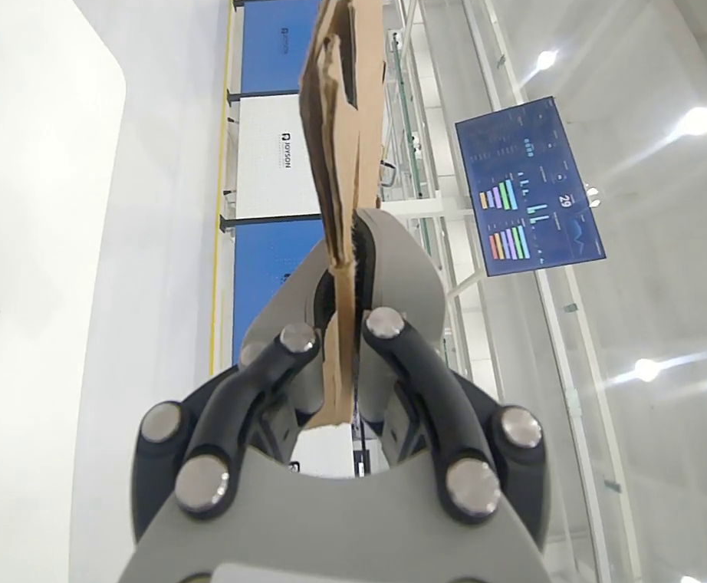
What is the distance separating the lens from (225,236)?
10.995 feet

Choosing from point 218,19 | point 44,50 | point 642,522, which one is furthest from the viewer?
point 642,522

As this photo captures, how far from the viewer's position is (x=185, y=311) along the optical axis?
8.247 feet

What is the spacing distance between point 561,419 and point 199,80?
4.92 m

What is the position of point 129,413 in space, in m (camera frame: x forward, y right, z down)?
(1.844, -1.111, 0.623)

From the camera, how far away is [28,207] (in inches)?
18.26

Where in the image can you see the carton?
[345, 99]

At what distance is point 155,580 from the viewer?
5.2cm

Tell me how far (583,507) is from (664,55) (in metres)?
4.68

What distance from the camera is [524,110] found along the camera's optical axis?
3342 mm

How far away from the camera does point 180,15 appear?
2.49 metres

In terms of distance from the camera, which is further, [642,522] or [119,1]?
[642,522]

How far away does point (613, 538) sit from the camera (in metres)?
3.82

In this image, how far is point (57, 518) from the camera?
51.1cm

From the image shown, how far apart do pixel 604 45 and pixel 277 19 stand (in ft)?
12.28

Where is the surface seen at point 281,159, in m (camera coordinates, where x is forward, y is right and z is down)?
(3.435, -0.649, -1.249)

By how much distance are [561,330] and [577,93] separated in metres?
2.70

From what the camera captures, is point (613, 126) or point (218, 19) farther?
point (613, 126)
